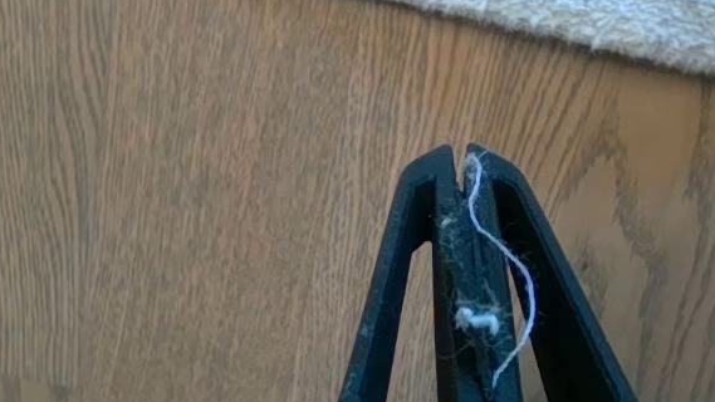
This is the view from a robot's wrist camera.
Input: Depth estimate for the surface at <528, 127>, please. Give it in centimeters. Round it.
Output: 44 centimeters
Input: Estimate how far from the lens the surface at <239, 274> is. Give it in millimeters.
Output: 491 millimeters
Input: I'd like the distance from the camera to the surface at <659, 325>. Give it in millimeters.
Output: 484 millimeters
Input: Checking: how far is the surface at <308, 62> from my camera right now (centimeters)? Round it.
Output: 44 centimeters
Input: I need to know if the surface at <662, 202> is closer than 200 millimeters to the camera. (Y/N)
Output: N
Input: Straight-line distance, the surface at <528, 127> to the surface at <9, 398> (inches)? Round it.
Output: 15 inches
